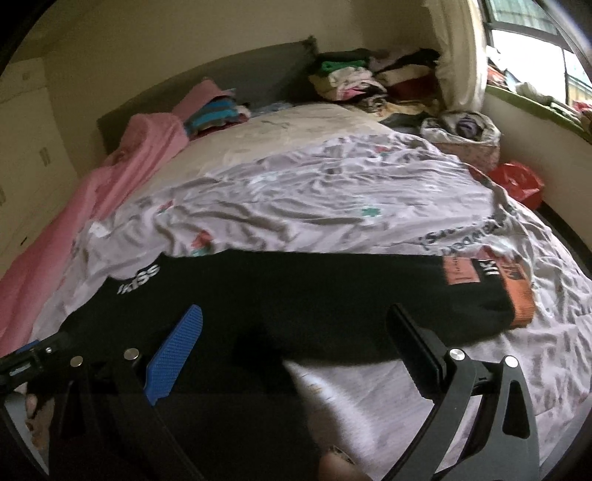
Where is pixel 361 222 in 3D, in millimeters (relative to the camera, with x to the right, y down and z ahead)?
(99, -30, 325)

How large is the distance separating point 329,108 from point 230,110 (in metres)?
0.697

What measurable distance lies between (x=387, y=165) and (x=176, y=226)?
479mm

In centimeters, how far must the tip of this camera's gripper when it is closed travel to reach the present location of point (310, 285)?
12.6

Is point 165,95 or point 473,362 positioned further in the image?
point 165,95

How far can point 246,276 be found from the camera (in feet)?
0.917

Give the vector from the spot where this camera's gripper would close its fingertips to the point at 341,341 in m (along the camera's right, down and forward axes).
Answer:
(0.042, 0.054, 0.063)

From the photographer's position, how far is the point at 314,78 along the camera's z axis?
146.2 cm

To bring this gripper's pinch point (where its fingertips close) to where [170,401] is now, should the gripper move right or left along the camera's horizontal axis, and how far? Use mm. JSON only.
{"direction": "left", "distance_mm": 128}

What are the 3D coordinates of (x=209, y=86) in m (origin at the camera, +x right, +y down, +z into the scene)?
(-0.643, -1.186, 1.343)

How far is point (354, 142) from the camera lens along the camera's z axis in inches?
22.34

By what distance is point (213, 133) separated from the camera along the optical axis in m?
1.340

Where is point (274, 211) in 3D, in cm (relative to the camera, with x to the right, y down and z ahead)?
(-3.5, -5.6, 39.6)

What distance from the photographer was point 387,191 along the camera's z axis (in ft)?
1.258

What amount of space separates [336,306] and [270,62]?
1.992 meters

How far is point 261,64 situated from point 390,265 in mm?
1951

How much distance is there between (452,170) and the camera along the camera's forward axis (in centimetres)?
39.8

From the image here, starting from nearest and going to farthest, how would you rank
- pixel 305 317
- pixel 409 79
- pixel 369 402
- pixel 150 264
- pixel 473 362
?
pixel 473 362
pixel 369 402
pixel 305 317
pixel 150 264
pixel 409 79

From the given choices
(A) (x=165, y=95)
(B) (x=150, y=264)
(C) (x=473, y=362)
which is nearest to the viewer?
(C) (x=473, y=362)

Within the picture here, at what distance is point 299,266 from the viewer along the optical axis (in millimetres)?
281

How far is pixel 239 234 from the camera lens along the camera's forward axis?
0.370m

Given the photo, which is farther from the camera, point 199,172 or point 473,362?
point 199,172

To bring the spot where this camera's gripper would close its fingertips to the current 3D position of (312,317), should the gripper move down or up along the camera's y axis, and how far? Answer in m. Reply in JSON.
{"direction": "down", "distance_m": 0.038}

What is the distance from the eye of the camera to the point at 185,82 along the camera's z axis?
141.2 cm

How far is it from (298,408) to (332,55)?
71.08 inches

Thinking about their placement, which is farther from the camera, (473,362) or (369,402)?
(369,402)

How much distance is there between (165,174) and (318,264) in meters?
0.925
